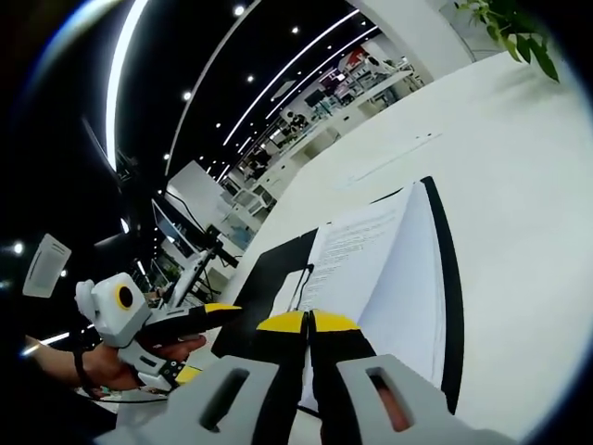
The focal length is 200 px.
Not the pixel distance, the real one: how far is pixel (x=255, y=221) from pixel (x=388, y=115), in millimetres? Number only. 3207
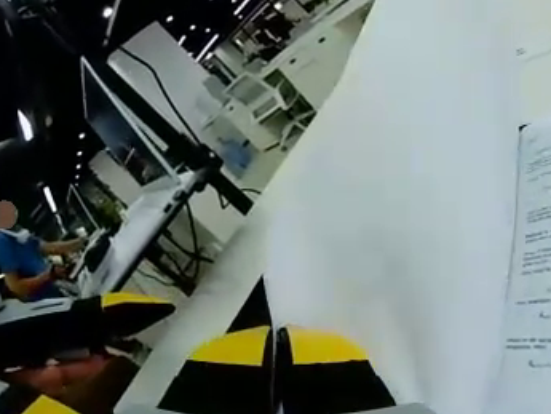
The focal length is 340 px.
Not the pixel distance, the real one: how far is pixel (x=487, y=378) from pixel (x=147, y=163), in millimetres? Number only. 530
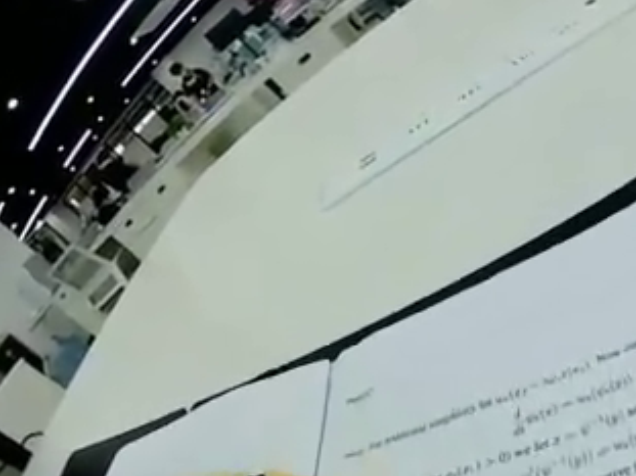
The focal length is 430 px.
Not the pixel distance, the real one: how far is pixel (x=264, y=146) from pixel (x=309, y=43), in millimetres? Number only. 1569
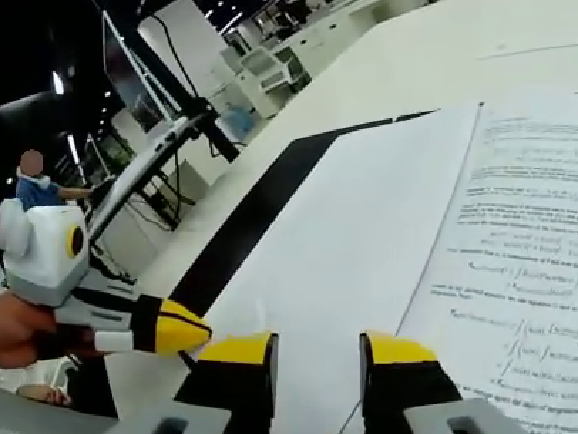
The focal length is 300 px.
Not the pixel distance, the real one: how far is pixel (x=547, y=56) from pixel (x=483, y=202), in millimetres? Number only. 245
